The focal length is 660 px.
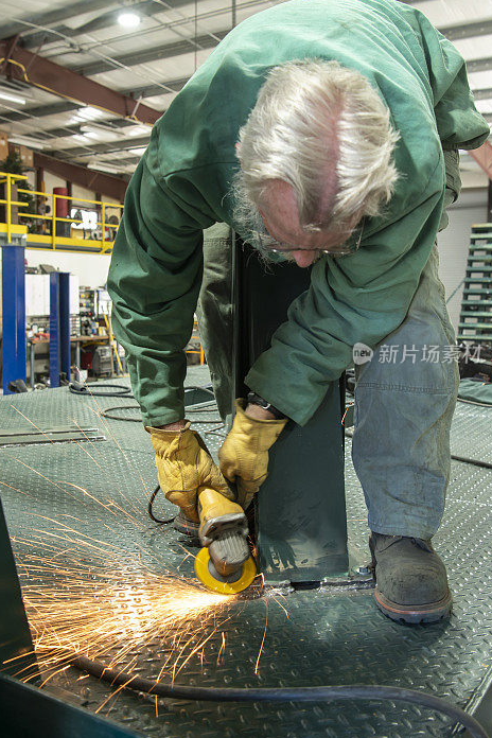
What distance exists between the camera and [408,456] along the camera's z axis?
4.48 ft

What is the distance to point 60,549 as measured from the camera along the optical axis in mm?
1587

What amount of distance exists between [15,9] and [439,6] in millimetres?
4882

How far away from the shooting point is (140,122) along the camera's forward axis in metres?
11.0

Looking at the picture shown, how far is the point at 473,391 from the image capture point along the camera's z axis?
386 centimetres

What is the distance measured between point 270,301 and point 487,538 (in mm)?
858

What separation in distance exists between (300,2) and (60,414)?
7.87 feet

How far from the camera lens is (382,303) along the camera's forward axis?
131 cm

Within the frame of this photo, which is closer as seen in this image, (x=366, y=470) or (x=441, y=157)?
(x=441, y=157)

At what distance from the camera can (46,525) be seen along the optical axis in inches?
68.0

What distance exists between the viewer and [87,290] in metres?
10.5

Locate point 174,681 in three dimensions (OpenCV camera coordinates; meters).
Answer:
(-0.11, 0.50, 1.06)

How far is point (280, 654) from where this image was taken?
1148 mm

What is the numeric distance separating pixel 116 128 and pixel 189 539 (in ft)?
39.1

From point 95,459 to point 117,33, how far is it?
750 cm

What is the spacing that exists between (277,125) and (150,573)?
0.98 metres

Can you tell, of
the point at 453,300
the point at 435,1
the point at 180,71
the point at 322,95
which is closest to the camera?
the point at 322,95

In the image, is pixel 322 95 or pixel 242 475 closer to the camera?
pixel 322 95

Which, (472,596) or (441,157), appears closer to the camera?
(441,157)

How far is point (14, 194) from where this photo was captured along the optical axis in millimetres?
8500

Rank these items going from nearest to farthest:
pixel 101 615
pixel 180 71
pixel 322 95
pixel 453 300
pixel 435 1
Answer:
pixel 322 95 < pixel 101 615 < pixel 435 1 < pixel 180 71 < pixel 453 300

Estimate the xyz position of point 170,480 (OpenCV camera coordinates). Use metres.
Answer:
(-0.18, 0.26, 1.53)

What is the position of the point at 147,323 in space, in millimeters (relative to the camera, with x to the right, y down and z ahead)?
(-229, -105, 1526)
